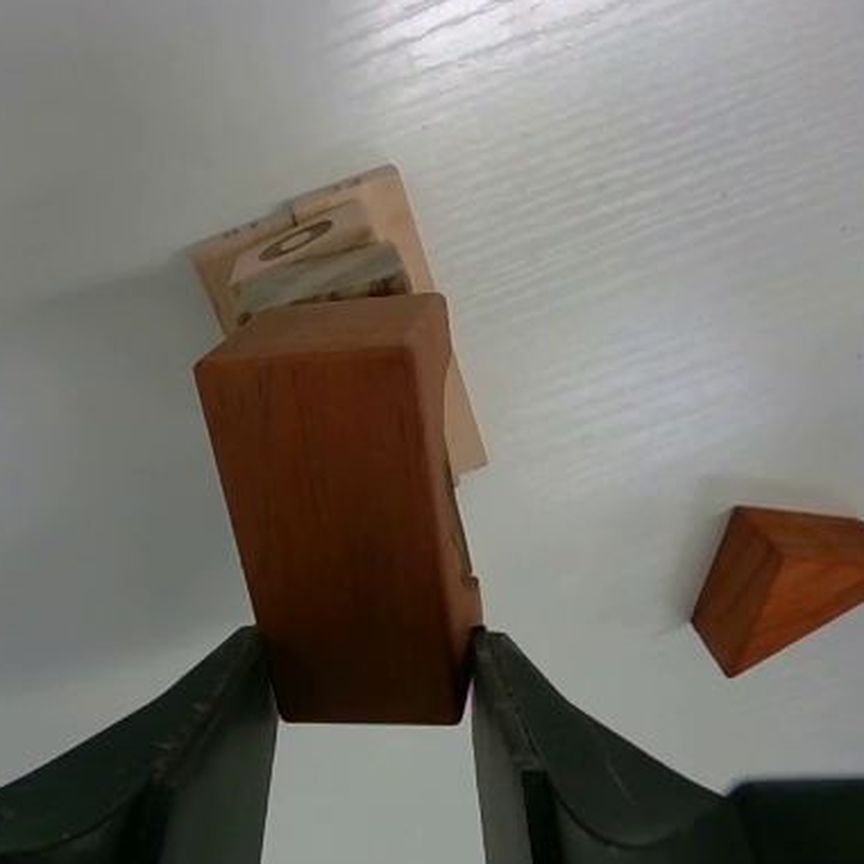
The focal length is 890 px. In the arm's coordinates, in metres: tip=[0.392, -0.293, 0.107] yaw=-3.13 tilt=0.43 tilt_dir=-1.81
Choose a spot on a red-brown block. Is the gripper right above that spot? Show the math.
Red-brown block: pixel (790, 568)
Going straight down, the gripper lands at: (371, 644)
Gap right in the picture: about 0.115 m
Gap up in the picture: about -0.029 m (measured parallel to the ground, though from here the point appears above the landing spot)
Picture right, in the arm's axes = (cos(yaw), sin(yaw)) = (cos(-3.13), sin(-3.13)) = (-1.000, -0.012)
Picture up, in the arm's axes = (-sin(yaw), cos(yaw)) = (0.012, -1.000)
Move = gap right * picture right + gap up * picture up = 0.115 * (-1.000, -0.012) + (-0.029) * (0.012, -1.000) = (-0.115, 0.028) m
New position = tip + move = (0.392, -0.293) + (-0.115, 0.028) = (0.277, -0.265) m
Distance to move = sqrt((-0.115)^2 + 0.028^2) = 0.118 m
Lined up (within 0.02 m)? 0.118 >= 0.02, so no
